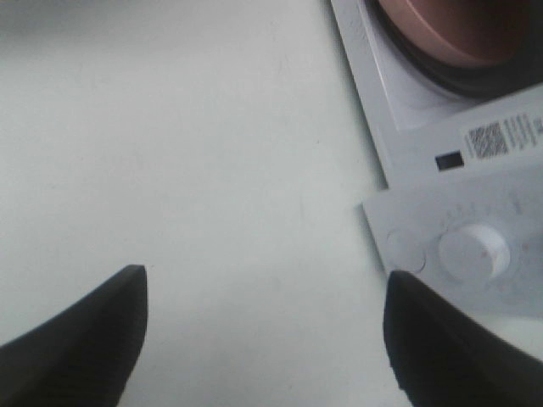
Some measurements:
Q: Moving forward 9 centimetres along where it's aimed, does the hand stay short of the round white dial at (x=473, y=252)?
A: Yes
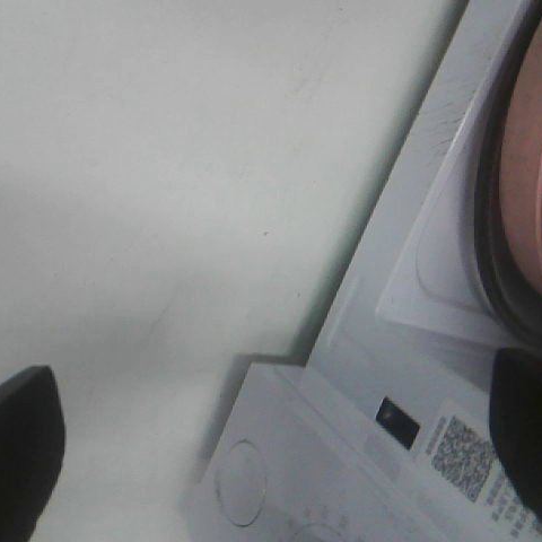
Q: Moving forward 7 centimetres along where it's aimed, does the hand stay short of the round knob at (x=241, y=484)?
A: Yes
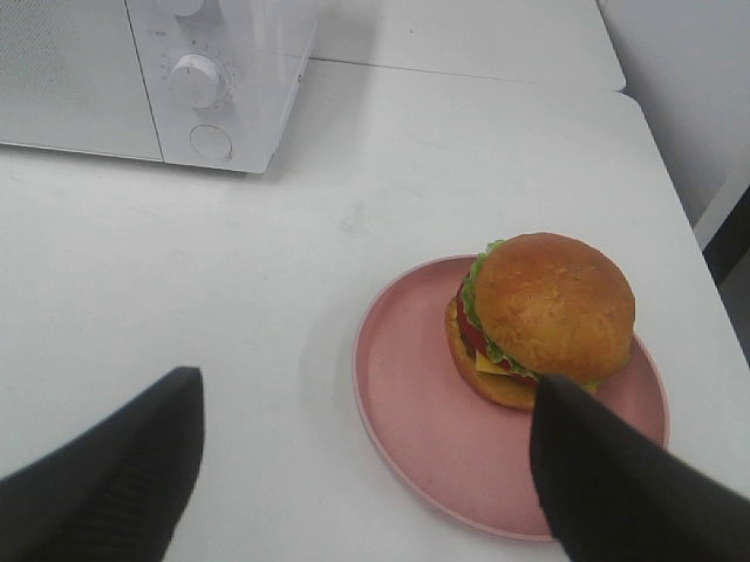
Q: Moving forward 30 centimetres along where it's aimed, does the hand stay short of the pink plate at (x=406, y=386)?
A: No
